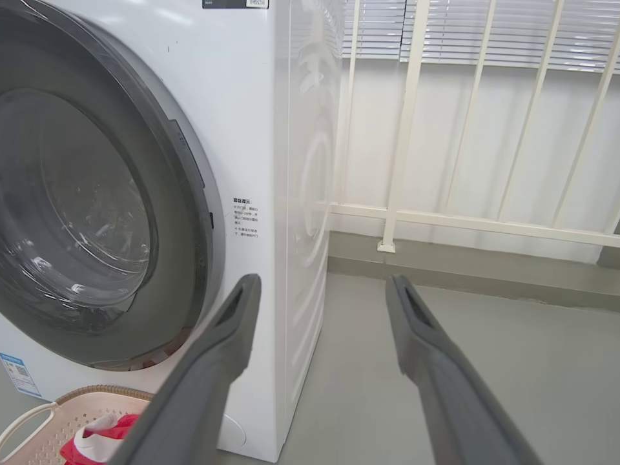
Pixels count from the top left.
The camera's distance to the red clothes near (101, 439) comes out to 0.423 m.
The white railing near (482, 220) lies at a distance from the red clothes near (101, 439) of about 1.303 m.
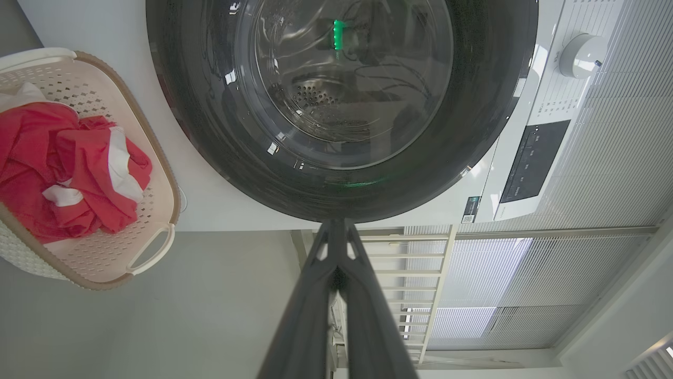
The camera's distance to the door near (473, 105) comes out to 0.353 m.
The dial near (578, 55) lies at a distance from the surface at (123, 168) of about 0.627 m.
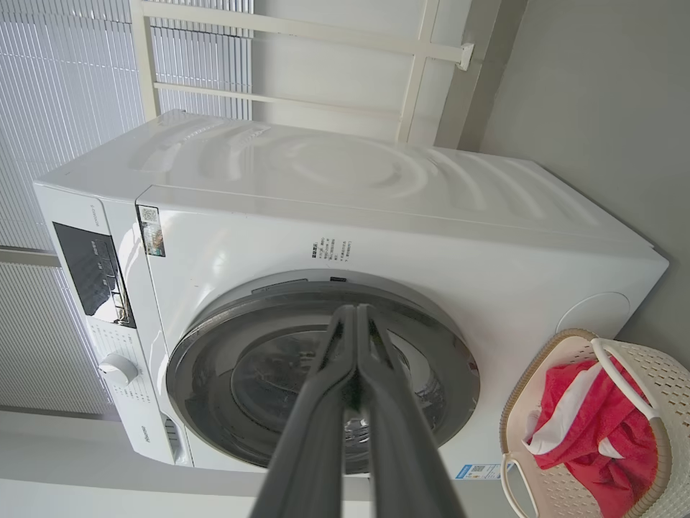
The camera's distance to the white railing near (316, 32) comes out to 1.138 m.
The white railing near (316, 32) lies at a distance from the surface at (35, 40) of about 0.960 m.
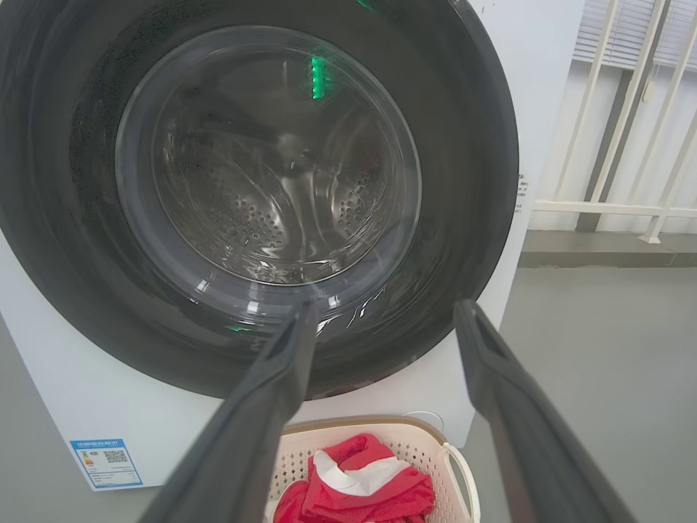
The camera's distance to the red clothes near (363, 487) comes out to 0.404 m.
The red clothes near (363, 487) lie at a distance from the surface at (659, 285) of about 1.521 m.
